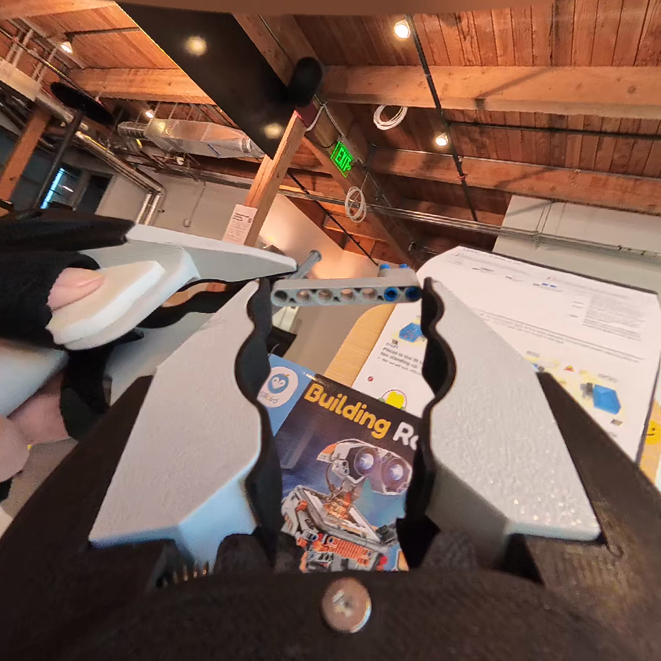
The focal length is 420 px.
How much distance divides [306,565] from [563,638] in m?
0.32

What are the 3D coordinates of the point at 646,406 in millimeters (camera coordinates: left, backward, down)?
(-304, -385, 72)

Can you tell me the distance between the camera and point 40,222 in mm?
160

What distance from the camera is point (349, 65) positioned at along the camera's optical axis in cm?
376.1

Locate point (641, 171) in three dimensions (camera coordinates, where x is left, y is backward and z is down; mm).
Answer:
(-2770, -3494, -1414)

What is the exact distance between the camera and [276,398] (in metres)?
0.42

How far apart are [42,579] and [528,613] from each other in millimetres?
63

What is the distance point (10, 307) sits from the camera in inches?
5.22

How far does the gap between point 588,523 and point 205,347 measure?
83mm

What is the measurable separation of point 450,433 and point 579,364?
1.384 feet

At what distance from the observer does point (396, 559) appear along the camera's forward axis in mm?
312

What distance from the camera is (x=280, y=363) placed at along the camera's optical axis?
17.35 inches

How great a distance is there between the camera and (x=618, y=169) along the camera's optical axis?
3.60 m

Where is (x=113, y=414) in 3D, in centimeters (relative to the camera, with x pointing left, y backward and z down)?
(4.2, -8.5, 1.6)

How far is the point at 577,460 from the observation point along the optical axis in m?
0.07

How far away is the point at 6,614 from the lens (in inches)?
2.24
